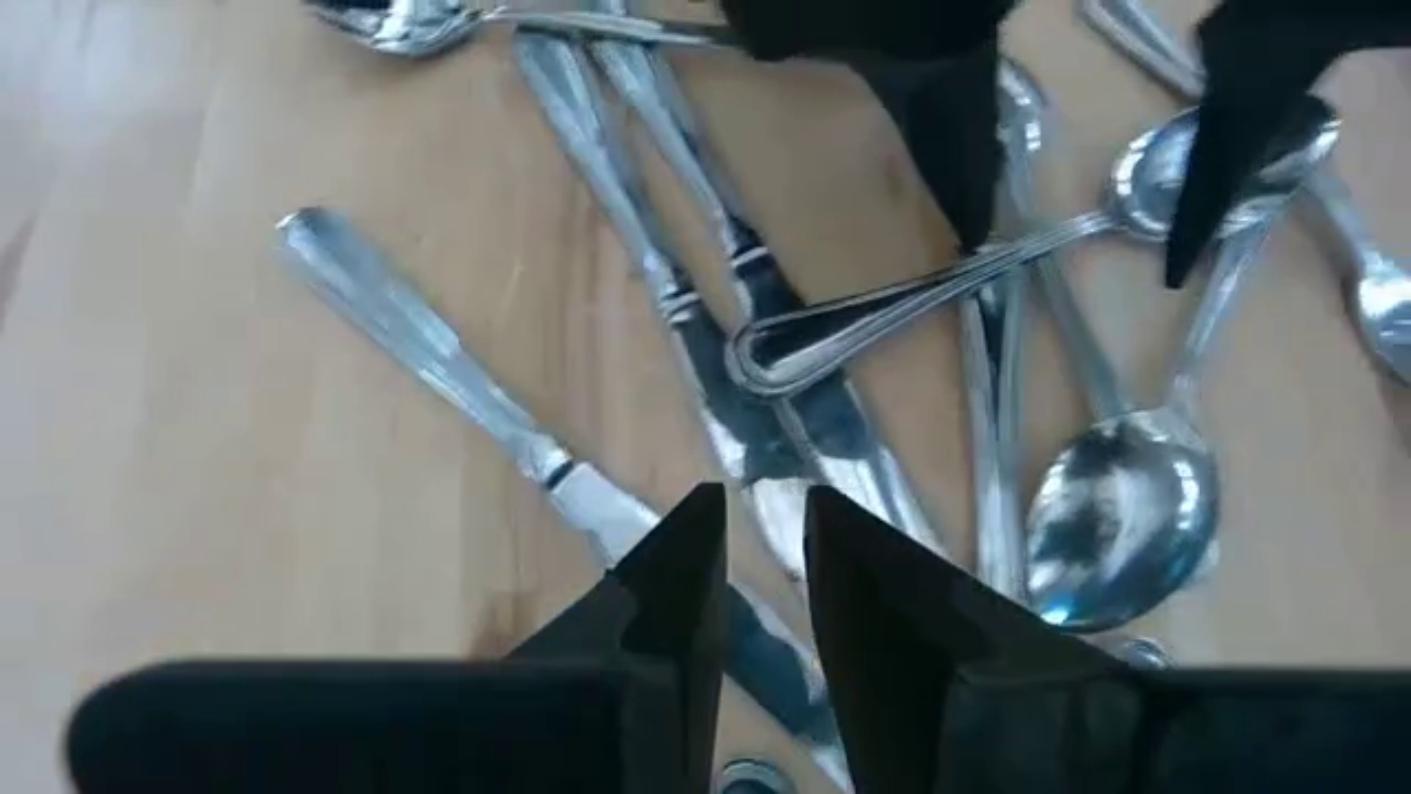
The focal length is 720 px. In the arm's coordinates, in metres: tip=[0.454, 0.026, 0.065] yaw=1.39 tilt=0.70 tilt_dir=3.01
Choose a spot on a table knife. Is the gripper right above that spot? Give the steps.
Table knife: at (442, 387)
Going straight down, the gripper lands at: (758, 565)
Offset right in the picture ≈ -0.085 m
Offset up in the picture ≈ 0.048 m
Picture right, in the arm's axes = (cos(yaw), sin(yaw)) = (cos(1.39), sin(1.39)) = (0.180, 0.984)
Picture up, in the arm's axes = (-sin(yaw), cos(yaw)) = (-0.984, 0.180)
Move = offset right × picture right + offset up × picture up = -0.085 × (0.180, 0.984) + 0.048 × (-0.984, 0.180) = (-0.063, -0.075) m
Goal = tip + move = (0.454, 0.026) + (-0.063, -0.075) = (0.391, -0.049) m
Length of the move = √((-0.063)² + (-0.075)²) = 0.098 m
Lined up (within 0.02 m)? 0.098 ≥ 0.02, so no
